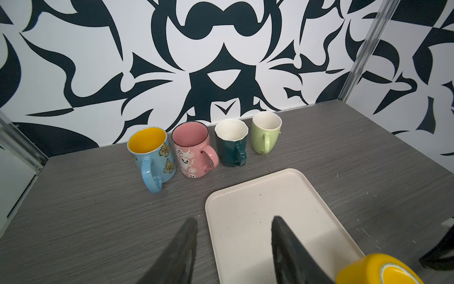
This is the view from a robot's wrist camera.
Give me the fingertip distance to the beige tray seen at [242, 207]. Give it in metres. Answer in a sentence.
I estimate 0.299 m.
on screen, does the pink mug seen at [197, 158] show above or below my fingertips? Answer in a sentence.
In the 2D image, the pink mug seen at [197, 158] is above the fingertips.
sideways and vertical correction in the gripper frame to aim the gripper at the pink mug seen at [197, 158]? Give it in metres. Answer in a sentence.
The alignment correction needed for the pink mug seen at [197, 158] in the end effector's frame is 0.078 m to the left and 0.123 m down.
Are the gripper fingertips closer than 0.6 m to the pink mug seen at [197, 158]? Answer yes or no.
yes
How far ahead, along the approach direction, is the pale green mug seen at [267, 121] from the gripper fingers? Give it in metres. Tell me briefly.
Estimated 0.384 m.
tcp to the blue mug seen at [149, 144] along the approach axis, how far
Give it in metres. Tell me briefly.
Estimated 0.288 m.
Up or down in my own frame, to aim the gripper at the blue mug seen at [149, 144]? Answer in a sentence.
For pointing at the blue mug seen at [149, 144], the required vertical shift in the end effector's frame is down.
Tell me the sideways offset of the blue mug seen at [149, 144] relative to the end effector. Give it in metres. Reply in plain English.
0.207 m to the left to line up with the blue mug seen at [149, 144].
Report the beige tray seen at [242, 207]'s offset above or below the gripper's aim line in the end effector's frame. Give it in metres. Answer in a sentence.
The TCP, moving up or down in the end effector's frame to center on the beige tray seen at [242, 207], needs to go 0.220 m down.
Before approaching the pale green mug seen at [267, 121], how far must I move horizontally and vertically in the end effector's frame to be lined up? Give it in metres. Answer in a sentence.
The in-plane displacement from the gripper axis to the pale green mug seen at [267, 121] amounts to 0.110 m to the right and 0.092 m down.
